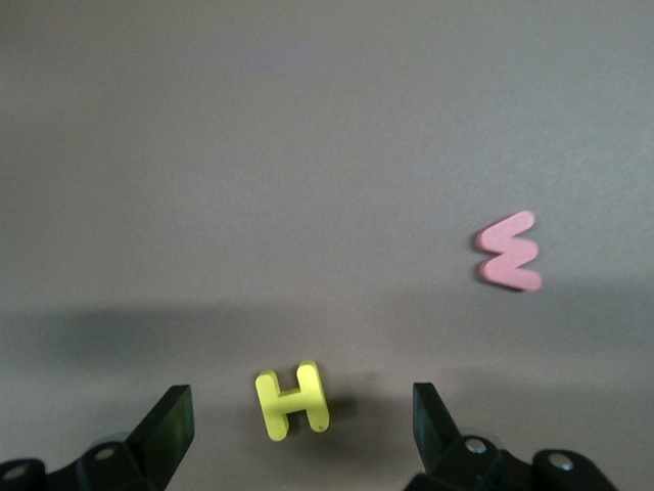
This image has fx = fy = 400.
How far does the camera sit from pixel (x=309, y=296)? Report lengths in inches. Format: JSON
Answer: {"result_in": 7.6}
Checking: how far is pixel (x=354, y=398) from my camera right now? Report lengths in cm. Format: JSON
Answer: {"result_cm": 19.1}
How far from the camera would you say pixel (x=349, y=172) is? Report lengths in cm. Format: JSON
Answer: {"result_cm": 19.2}
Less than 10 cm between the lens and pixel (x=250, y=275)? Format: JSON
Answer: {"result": false}
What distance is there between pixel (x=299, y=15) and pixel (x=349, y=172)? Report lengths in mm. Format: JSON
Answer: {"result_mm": 84}
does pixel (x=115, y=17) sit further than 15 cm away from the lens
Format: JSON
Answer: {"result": true}
